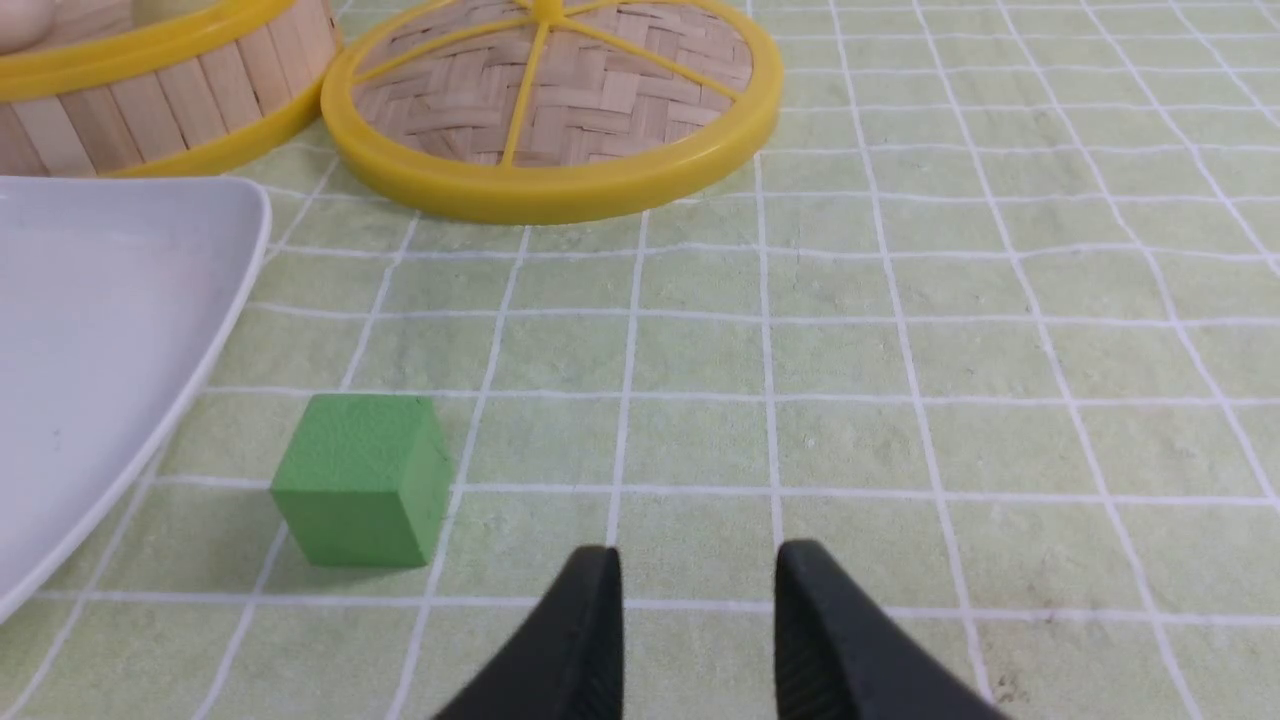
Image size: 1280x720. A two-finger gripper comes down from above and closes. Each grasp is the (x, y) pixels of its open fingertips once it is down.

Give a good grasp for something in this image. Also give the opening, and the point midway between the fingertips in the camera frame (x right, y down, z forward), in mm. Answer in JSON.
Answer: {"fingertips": [[253, 490], [508, 496]], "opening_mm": 76, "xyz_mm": [-82, 34, 266]}

